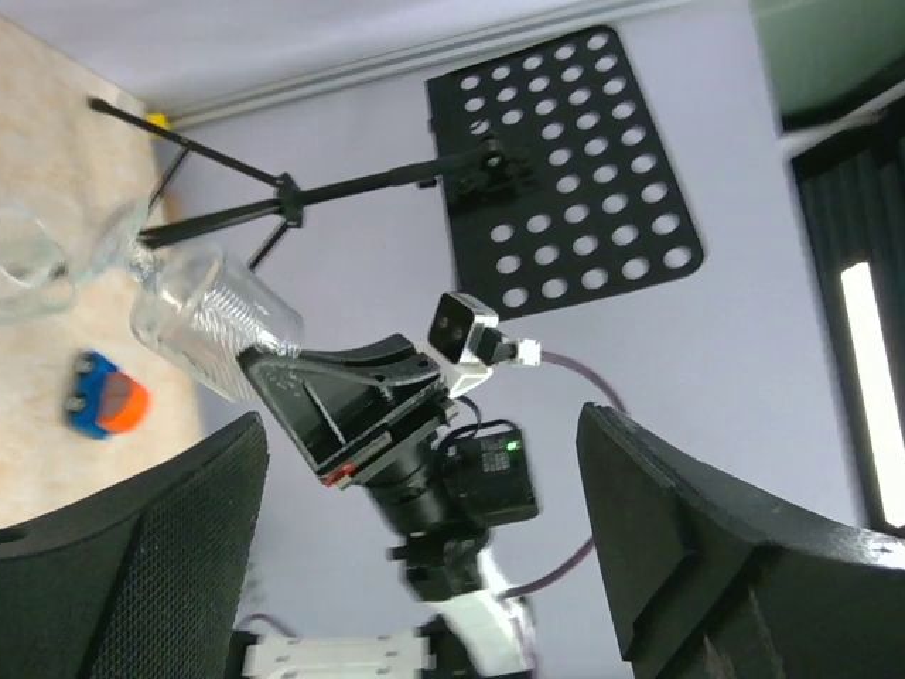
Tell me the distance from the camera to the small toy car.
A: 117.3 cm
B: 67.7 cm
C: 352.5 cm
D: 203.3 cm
B
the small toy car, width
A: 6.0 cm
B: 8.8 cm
B
